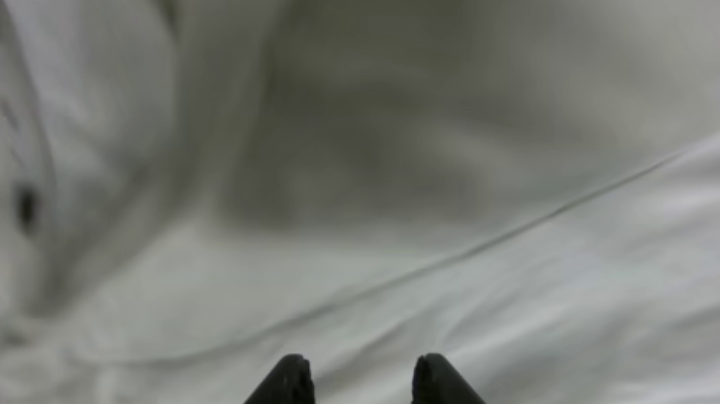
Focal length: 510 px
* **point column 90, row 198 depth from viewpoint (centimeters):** 14
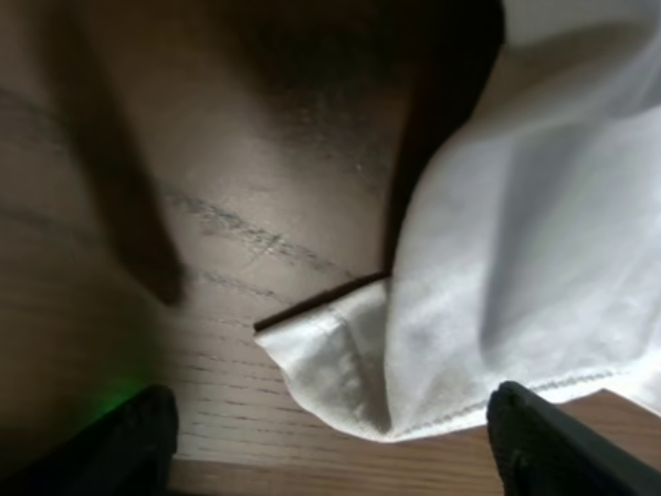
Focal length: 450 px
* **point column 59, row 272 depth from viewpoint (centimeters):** 10
